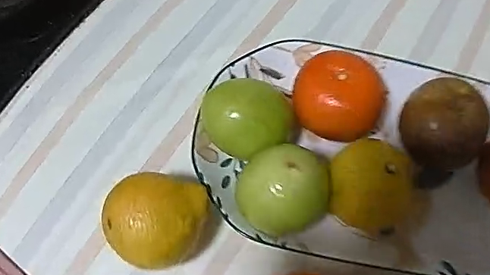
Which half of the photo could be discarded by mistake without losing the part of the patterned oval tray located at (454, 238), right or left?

left

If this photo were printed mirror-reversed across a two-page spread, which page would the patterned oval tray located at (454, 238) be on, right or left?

left

